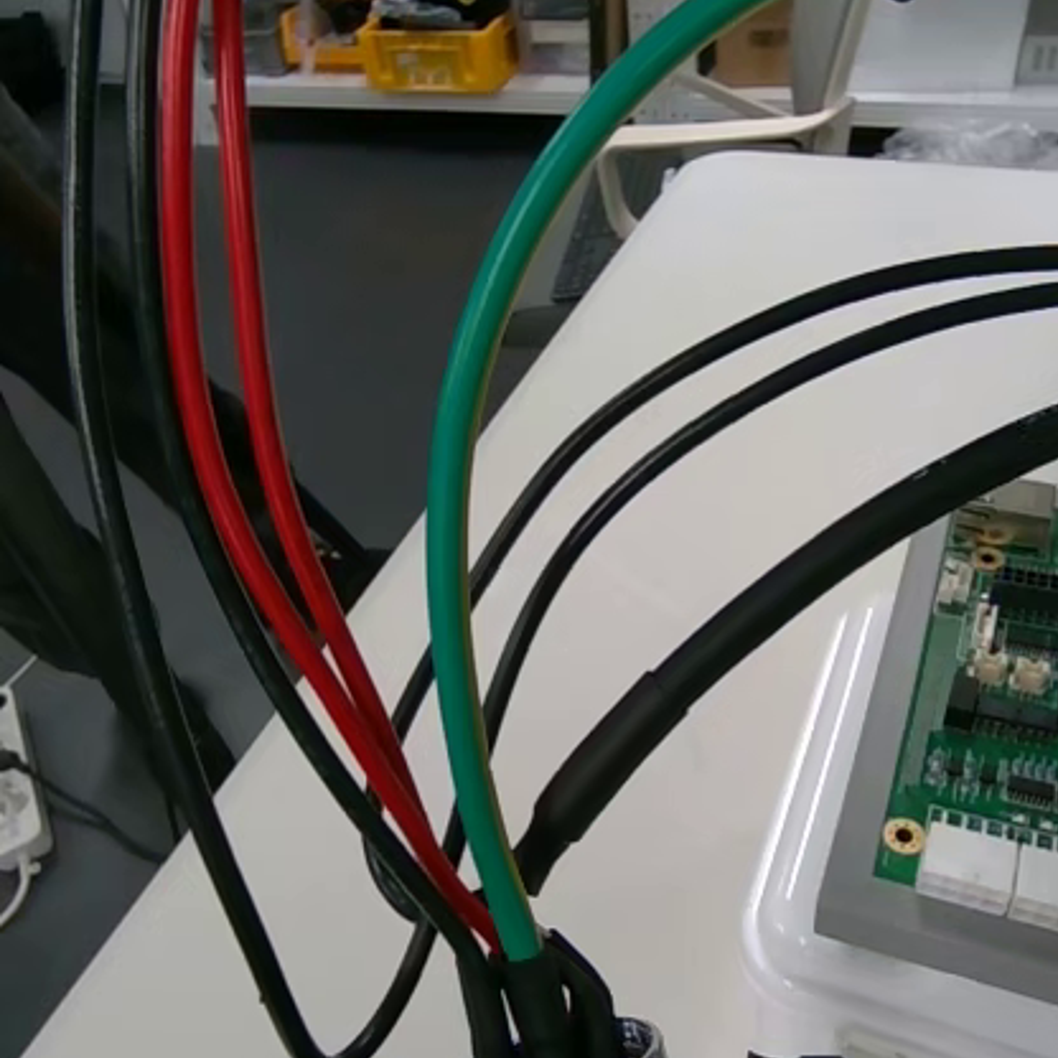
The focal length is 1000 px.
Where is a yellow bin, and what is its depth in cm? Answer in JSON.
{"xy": [489, 57], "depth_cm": 253.1}
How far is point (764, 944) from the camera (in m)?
0.263
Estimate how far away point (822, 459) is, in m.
0.557
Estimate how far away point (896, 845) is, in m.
0.228
